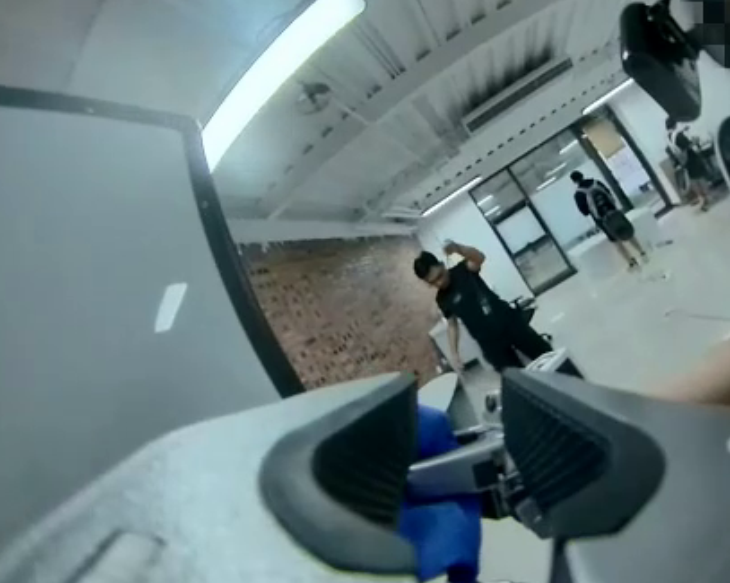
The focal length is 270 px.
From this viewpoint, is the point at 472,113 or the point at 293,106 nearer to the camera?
the point at 293,106

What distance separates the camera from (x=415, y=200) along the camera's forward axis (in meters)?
3.77

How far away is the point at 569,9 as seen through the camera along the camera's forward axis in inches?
43.31

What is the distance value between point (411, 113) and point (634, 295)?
3061mm

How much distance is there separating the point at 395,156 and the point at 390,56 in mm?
1199

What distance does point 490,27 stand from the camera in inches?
48.58

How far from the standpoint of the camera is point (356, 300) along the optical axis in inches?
110.79

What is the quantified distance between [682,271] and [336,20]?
368.0cm

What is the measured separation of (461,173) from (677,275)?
123.01 inches

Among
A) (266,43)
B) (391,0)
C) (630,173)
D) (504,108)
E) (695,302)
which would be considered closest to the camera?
(266,43)

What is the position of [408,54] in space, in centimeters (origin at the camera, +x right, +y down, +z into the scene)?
(19.7, -163.1, 145.0)

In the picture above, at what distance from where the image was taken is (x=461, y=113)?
2.31 m

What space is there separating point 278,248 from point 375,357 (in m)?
1.30

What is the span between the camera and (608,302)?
2.36 m

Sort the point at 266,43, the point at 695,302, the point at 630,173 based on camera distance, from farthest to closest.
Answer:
1. the point at 630,173
2. the point at 695,302
3. the point at 266,43

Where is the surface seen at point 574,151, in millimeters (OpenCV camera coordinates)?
(3000, -2022, 2825)

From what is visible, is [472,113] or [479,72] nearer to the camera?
[479,72]

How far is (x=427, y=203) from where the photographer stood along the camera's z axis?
3768 millimetres

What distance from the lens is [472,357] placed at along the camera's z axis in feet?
11.26

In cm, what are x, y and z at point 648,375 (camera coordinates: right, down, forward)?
(193.1, 73.5, 127.0)

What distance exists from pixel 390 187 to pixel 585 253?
2977 mm

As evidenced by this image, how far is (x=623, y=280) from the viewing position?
244.2 cm

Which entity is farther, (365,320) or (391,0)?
(365,320)
